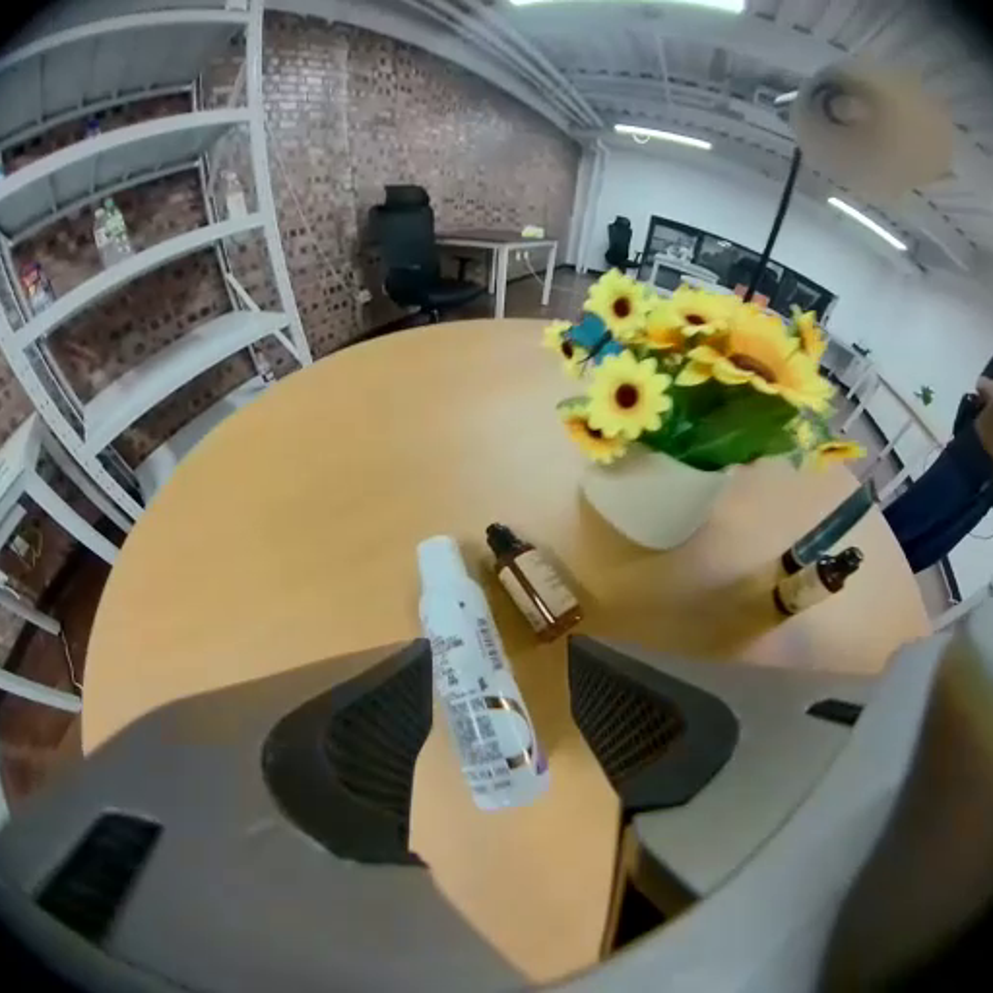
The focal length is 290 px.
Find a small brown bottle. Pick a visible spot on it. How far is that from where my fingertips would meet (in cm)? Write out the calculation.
Where the fingertips would meet: pixel (512, 622), depth: about 11.0 cm
Small brown bottle: pixel (540, 594), depth: about 15.6 cm
Forward = object depth - fingertip depth = 15.6 - 11.0 = 4.6 cm
Right of the fingertips: about 1.8 cm
Down from the fingertips: about 0.6 cm
Distance = sqrt(forward^2 + right^2 + down^2) = sqrt(4.6^2 + 1.8^2 + 0.6^2) = 5.0 cm
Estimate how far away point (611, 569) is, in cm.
20.1
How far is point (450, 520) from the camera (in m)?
0.221
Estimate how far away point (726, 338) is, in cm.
11.6
